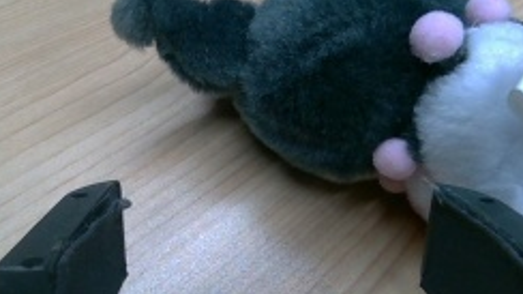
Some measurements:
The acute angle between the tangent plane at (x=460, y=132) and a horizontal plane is 62°.
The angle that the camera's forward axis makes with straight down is 38°.
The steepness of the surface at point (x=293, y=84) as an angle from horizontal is 50°.
